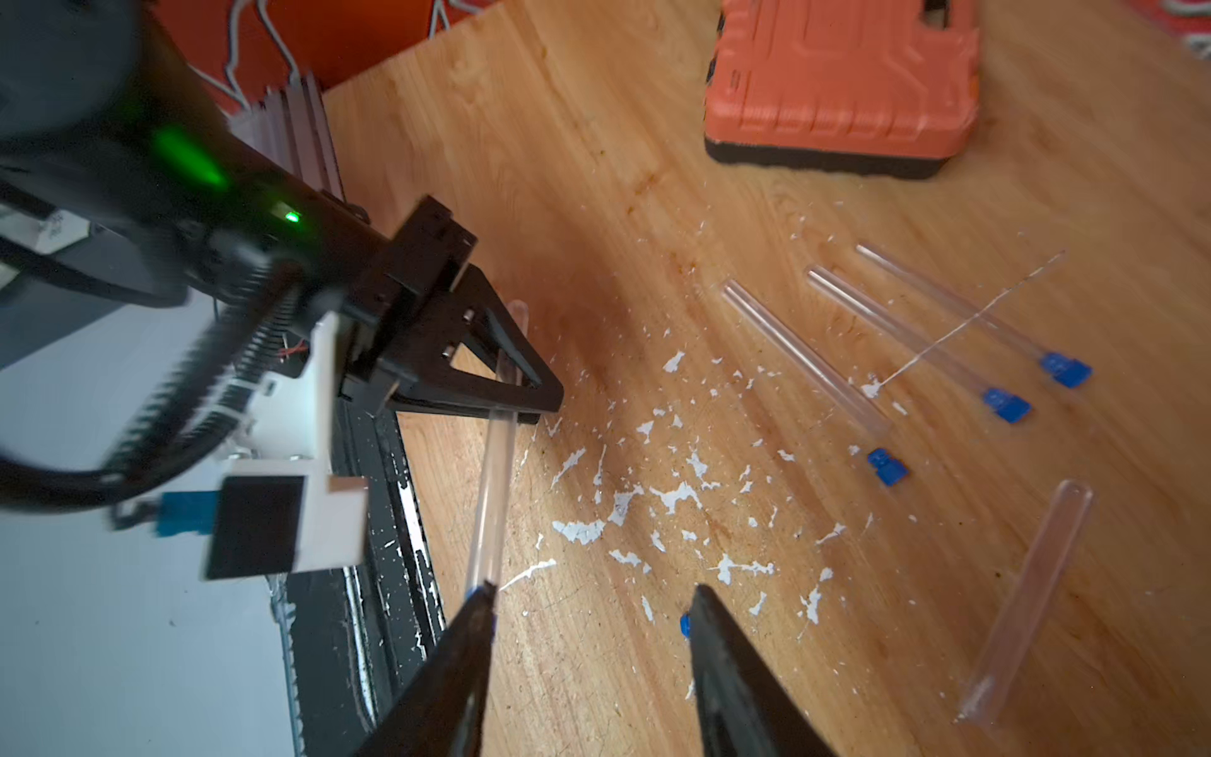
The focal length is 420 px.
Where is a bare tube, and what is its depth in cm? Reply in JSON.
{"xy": [1019, 619], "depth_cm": 25.1}
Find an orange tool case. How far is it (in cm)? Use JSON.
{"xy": [839, 82], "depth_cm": 32.8}
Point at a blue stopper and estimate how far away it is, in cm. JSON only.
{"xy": [1070, 371], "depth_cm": 28.2}
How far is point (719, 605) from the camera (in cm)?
8.6
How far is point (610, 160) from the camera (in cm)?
41.3
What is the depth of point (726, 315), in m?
0.342
